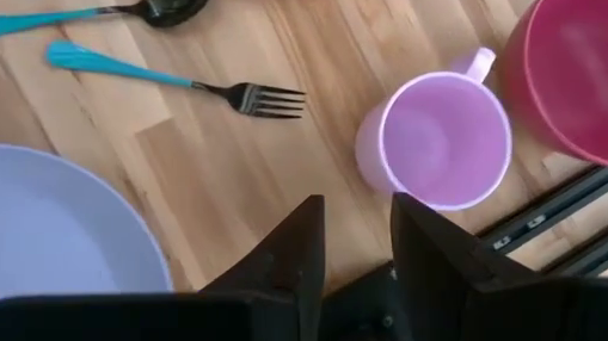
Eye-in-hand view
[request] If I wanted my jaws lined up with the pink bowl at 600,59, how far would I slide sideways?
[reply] Right by 0.234 m.
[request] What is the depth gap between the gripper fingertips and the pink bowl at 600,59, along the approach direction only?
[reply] 0.242 m.
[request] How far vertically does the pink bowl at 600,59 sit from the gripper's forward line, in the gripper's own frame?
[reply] Up by 0.007 m.
